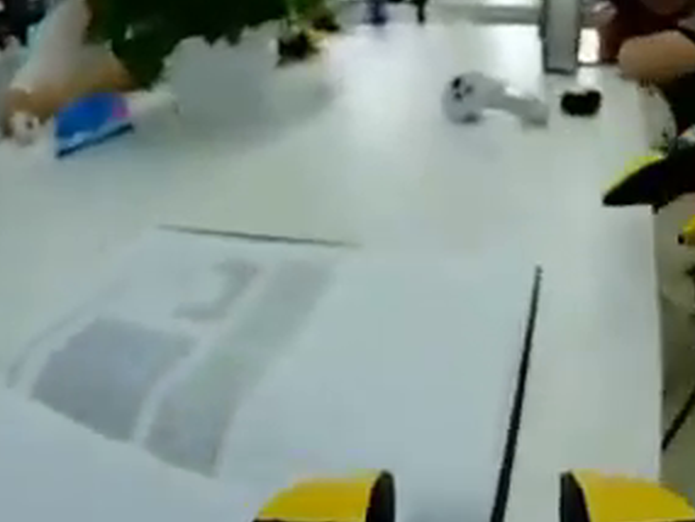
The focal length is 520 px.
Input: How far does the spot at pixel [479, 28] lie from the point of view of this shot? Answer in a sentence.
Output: The depth of the spot at pixel [479, 28] is 1449 mm.
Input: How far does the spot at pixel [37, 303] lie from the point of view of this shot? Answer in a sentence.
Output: The depth of the spot at pixel [37, 303] is 330 mm.
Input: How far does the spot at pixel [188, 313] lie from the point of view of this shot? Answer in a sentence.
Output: The depth of the spot at pixel [188, 313] is 289 mm.
